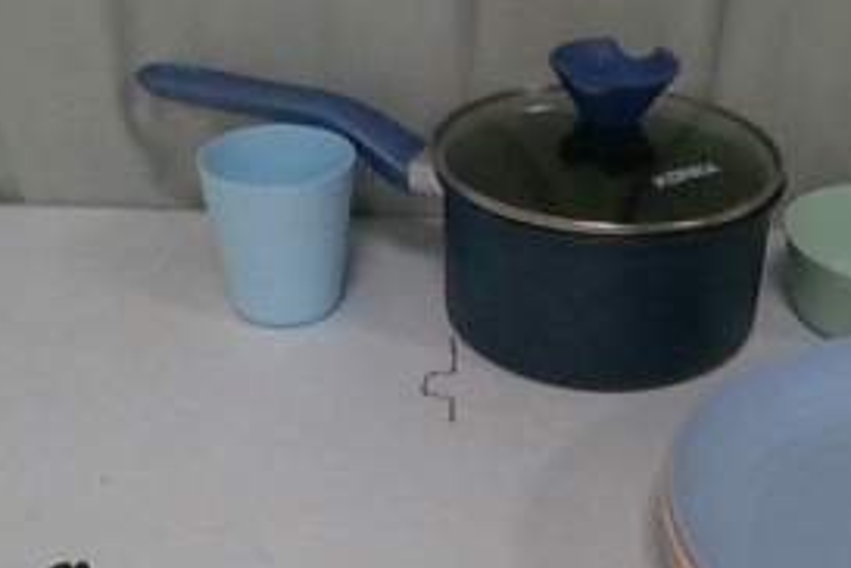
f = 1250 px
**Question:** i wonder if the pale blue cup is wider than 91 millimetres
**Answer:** no

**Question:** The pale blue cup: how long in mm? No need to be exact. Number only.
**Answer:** 102

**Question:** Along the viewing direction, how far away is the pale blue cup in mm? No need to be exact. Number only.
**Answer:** 633

